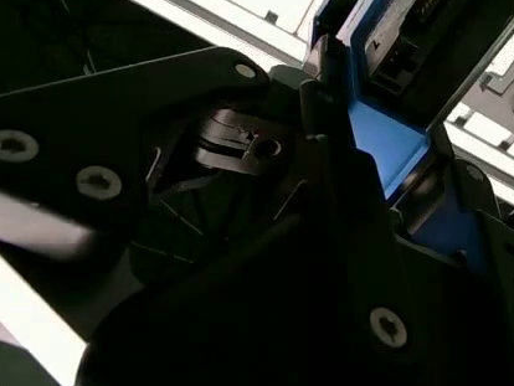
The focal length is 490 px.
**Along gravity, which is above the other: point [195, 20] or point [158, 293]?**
point [158, 293]

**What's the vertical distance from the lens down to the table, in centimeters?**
33.8 cm

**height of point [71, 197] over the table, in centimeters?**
28.9 cm

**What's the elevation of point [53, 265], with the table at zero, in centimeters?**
29.3 cm

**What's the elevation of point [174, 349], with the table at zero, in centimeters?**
30.1 cm

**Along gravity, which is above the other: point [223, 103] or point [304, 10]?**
point [223, 103]

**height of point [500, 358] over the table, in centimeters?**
28.7 cm

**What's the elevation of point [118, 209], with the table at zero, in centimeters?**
28.8 cm

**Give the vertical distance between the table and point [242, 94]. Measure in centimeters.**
24.2 cm

